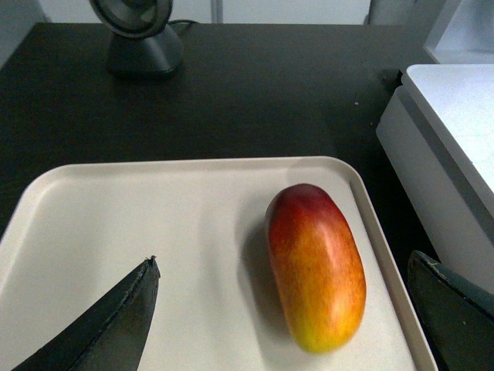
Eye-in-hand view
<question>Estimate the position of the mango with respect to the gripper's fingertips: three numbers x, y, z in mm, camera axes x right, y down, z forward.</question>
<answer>(27, 14, 90)</answer>
